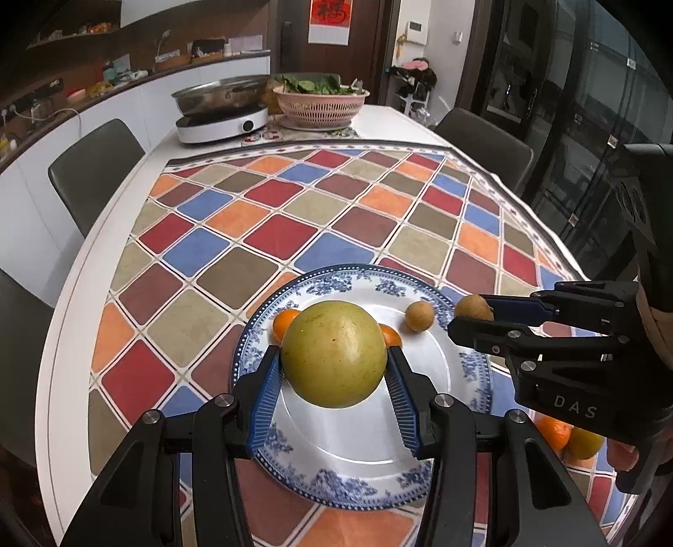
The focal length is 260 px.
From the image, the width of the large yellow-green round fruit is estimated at 4.3 cm.
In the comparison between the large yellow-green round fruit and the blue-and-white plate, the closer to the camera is the large yellow-green round fruit.
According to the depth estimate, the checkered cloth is 33.0 cm from the camera.
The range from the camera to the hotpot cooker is 45.8 cm.
